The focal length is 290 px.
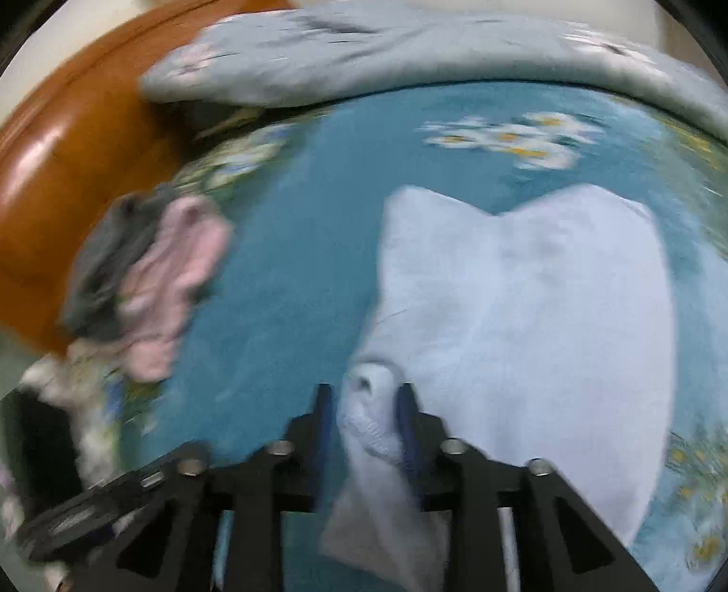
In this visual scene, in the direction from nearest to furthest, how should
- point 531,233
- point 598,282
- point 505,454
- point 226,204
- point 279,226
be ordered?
point 505,454 → point 598,282 → point 531,233 → point 279,226 → point 226,204

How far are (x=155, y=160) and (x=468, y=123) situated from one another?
774 millimetres

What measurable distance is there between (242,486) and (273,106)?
65.4cm

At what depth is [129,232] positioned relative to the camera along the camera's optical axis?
0.209 metres

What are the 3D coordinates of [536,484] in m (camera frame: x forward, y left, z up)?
(0.058, -0.049, -0.051)

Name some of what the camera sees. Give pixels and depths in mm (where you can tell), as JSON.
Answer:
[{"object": "wooden headboard", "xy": [44, 149]}, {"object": "pale blue garment", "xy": [522, 300], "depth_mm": 166}, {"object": "grey-blue floral quilt", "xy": [409, 53]}]

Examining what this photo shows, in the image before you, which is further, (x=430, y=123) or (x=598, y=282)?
(x=430, y=123)

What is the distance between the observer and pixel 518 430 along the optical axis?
128 millimetres

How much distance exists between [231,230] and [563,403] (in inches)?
15.63

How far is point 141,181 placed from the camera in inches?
22.21

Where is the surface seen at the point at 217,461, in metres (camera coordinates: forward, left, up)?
(0.183, 0.117, -0.130)

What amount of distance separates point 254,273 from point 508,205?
0.827 ft

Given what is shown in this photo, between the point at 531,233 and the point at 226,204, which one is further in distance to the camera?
the point at 226,204

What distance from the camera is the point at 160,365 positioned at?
24.0cm

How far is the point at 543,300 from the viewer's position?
6.35 inches

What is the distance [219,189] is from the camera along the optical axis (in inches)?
18.01

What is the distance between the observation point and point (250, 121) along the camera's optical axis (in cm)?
59.6

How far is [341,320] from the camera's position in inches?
8.50
